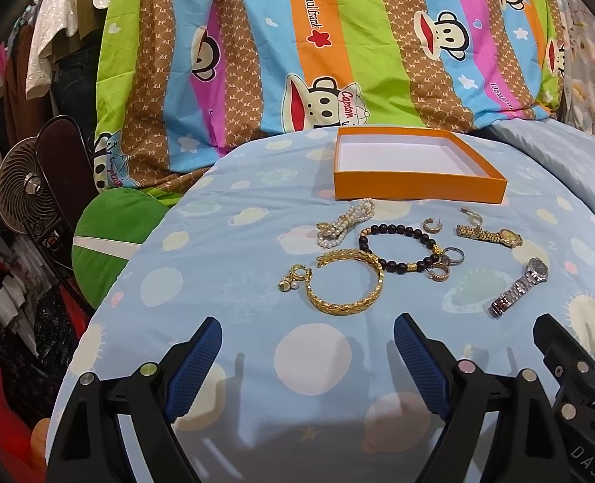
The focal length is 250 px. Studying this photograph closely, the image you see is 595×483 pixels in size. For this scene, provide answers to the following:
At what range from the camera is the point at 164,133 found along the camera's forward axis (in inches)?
20.73

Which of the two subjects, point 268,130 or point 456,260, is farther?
point 268,130

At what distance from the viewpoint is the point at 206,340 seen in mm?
93

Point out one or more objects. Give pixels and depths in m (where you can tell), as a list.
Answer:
- pearl bracelet (346, 225)
- striped monkey-print blanket (346, 68): 0.514 m
- small fan (19, 188)
- gold watch (490, 235): 0.181 m
- gold bangle (346, 285)
- empty orange box (417, 187): 0.237 m

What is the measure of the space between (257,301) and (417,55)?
2.434ft

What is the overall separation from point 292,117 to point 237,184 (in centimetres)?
31.9

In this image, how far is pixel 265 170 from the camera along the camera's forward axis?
364mm

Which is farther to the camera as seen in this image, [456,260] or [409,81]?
[409,81]

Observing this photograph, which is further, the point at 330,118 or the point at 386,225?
the point at 330,118

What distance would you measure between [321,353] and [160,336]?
124 millimetres

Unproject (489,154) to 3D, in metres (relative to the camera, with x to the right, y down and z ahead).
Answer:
(0.352, -0.165, 0.332)

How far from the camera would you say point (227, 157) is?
45.7 cm

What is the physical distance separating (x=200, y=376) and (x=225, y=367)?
6.0 cm

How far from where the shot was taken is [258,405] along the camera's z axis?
0.382ft

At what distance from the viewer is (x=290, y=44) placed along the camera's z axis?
487mm

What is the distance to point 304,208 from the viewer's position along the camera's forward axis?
0.26 metres

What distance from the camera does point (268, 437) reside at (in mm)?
101

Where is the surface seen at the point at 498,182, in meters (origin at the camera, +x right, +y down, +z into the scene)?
(0.227, -0.070, 0.206)
